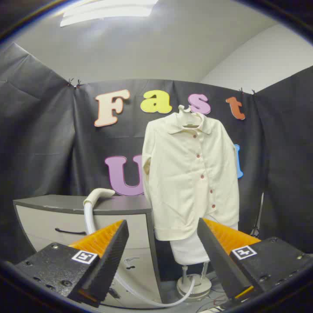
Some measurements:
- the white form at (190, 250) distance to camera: 50.7 cm
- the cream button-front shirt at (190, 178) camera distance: 60.9 cm
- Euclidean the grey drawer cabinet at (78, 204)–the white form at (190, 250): 53.5 cm
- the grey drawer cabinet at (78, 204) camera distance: 44.8 cm
